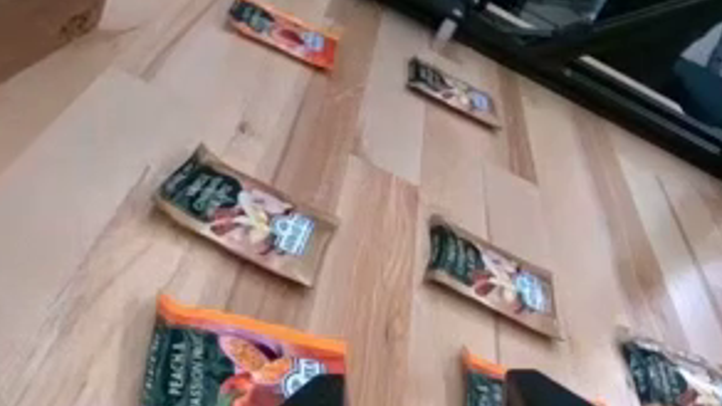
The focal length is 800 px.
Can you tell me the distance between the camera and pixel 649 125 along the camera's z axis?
0.767 meters

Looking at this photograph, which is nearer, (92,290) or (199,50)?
(92,290)

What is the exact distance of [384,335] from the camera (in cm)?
33.6

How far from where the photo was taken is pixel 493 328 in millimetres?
378

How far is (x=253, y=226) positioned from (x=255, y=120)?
0.350 feet

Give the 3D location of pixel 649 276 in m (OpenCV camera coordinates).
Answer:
(0.184, 0.047, 0.511)

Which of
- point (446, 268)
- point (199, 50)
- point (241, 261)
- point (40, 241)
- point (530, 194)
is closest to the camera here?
point (40, 241)

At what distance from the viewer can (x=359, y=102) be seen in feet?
1.711

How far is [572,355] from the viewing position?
0.392 metres

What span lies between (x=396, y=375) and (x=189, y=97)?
19.2 cm

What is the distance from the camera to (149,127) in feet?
1.259

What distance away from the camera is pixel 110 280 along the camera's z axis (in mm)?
288

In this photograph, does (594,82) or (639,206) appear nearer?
(639,206)

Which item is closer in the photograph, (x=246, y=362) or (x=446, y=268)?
(x=246, y=362)

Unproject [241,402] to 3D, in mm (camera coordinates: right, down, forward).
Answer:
(-40, 67, 263)

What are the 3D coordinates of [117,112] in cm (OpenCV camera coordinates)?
(-11.4, -4.2, 38.0)

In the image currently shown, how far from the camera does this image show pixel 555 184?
56.7cm

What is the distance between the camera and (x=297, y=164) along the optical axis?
420 mm

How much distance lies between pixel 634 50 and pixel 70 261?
0.612 metres

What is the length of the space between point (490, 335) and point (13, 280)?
210 mm

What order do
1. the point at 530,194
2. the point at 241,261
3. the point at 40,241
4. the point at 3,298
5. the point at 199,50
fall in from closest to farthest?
1. the point at 3,298
2. the point at 40,241
3. the point at 241,261
4. the point at 199,50
5. the point at 530,194

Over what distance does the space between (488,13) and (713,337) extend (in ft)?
1.268

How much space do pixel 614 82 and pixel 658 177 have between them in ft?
0.427
